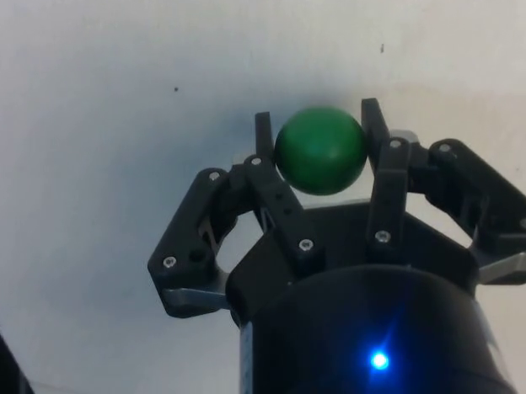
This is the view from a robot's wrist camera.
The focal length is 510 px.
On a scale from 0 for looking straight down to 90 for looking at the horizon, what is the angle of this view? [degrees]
40
